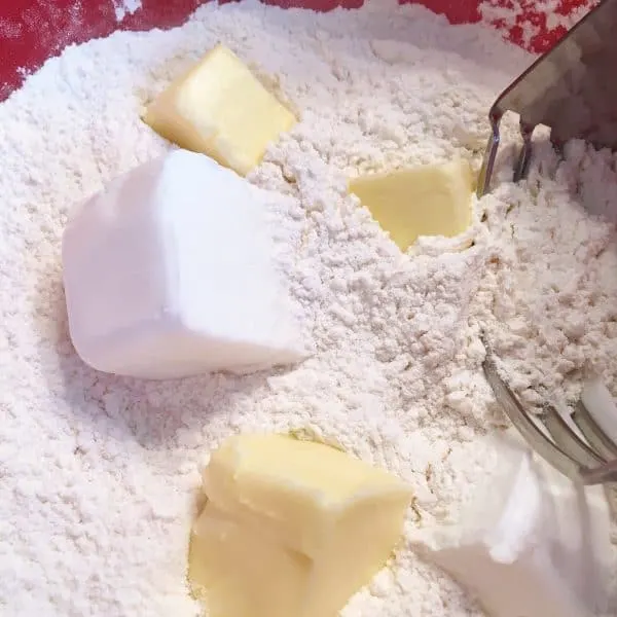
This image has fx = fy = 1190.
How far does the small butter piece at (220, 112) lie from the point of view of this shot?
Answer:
about 26.9 cm
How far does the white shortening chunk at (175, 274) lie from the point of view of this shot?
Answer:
about 23.8 cm
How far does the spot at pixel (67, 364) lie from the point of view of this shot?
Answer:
about 25.9 cm
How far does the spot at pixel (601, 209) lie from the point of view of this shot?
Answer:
about 26.7 cm
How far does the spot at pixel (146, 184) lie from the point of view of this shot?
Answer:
about 24.6 cm
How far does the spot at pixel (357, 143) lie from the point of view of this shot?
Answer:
about 27.4 cm
